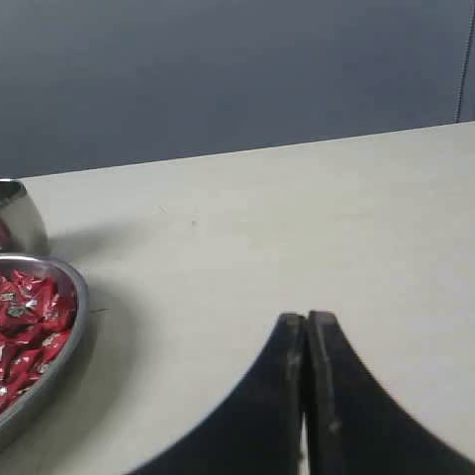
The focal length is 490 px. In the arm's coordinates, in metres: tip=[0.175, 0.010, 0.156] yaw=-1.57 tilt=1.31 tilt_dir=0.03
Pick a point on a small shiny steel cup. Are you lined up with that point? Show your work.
Small shiny steel cup: pixel (20, 213)
Going straight down, the gripper lands: below the picture
Gap right in the picture ≈ -0.277 m
Gap up in the picture ≈ 0.292 m
Picture right, in the arm's axes = (cos(yaw), sin(yaw)) = (cos(-1.57), sin(-1.57)) = (0.001, -1.000)
Picture up, in the arm's axes = (-sin(yaw), cos(yaw)) = (1.000, 0.001)
Move = gap right * picture right + gap up * picture up = -0.277 * (0.001, -1.000) + 0.292 * (1.000, 0.001) = (0.292, 0.277) m
Goal = tip + move = (0.175, 0.010) + (0.292, 0.277) = (0.467, 0.287) m
Distance to move = sqrt(0.292^2 + 0.277^2) = 0.402 m
Lined up (within 0.02 m)? 0.402 >= 0.02, so no
